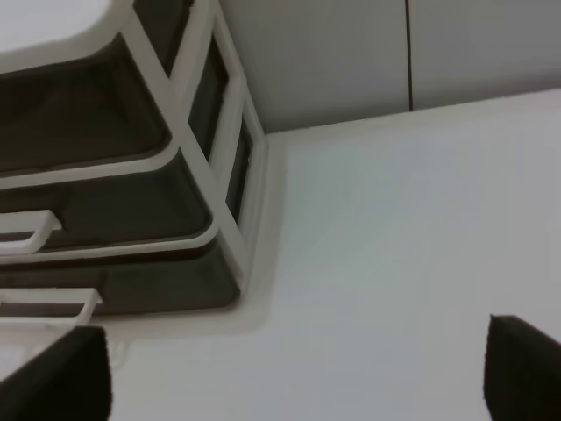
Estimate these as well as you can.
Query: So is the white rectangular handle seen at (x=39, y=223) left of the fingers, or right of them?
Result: Left
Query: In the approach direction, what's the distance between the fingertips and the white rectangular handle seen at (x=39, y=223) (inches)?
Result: Approximately 11.0 inches
